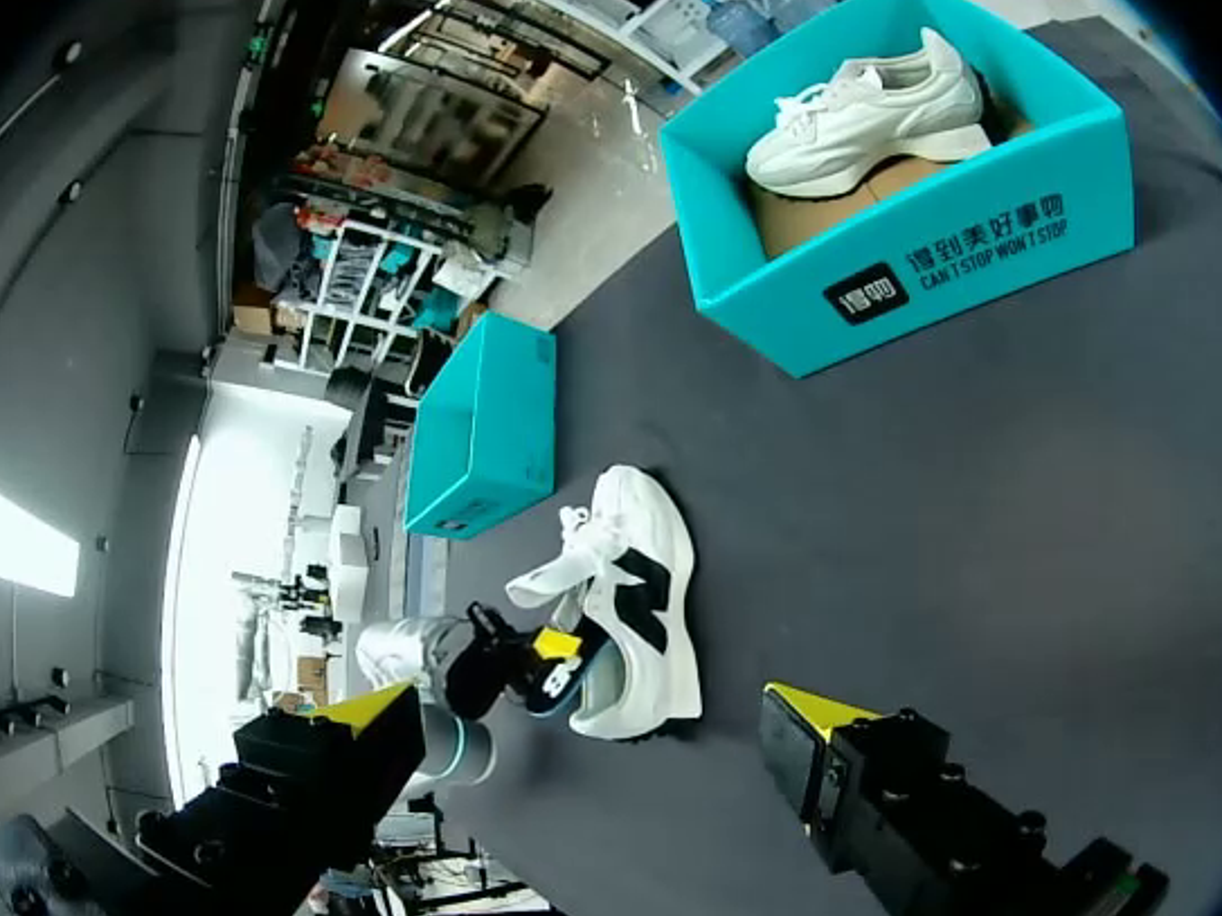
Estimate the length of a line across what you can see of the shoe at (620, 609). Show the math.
Actual size ≈ 23.5 cm
Endpoints: (573, 510), (673, 720)
Size in pixels = sqrt((673 - 573)^2 + (720 - 510)^2) = 233 px
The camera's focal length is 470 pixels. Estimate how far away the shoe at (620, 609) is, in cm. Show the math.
Depth = focal length * actual size / size in pixels = 470 * 23.5 / 233 = 47.4 cm
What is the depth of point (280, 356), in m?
4.073
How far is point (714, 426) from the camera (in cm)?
47.4
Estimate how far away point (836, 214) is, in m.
0.353
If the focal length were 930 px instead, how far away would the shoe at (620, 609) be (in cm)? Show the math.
Depth = focal length * actual size / size in pixels = 930 * 23.5 / 233 = 93.8 cm
